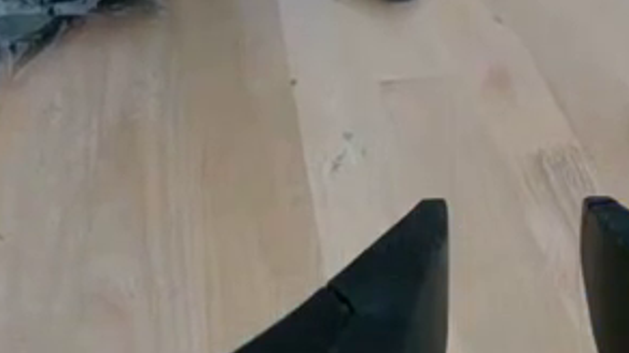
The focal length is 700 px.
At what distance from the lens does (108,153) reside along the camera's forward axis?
347 mm

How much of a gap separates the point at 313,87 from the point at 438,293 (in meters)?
0.301

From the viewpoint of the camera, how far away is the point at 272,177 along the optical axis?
0.334 metres

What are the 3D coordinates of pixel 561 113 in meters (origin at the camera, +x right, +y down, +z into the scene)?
(0.133, -0.034, 0.358)

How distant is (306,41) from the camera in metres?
0.404

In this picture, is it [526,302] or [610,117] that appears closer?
[526,302]

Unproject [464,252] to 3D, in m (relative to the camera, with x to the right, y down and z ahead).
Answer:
(0.066, 0.033, 0.301)

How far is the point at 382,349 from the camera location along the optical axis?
6.2 centimetres

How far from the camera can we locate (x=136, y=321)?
286 millimetres

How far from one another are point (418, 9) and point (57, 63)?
0.206 meters

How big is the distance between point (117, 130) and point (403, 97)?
5.61 inches

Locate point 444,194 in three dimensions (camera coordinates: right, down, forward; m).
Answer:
(0.062, 0.009, 0.323)

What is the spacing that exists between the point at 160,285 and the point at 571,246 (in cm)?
17.4

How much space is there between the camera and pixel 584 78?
377mm

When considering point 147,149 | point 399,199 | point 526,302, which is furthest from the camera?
point 147,149

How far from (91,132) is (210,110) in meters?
0.055

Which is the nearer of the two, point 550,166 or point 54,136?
point 550,166

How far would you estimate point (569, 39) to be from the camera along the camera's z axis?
402 mm

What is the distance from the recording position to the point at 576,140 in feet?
1.128

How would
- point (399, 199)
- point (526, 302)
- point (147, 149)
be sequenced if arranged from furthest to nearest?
1. point (147, 149)
2. point (399, 199)
3. point (526, 302)

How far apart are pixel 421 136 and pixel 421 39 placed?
0.082 m

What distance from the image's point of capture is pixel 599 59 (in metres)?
0.389

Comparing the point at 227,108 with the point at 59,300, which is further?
the point at 227,108
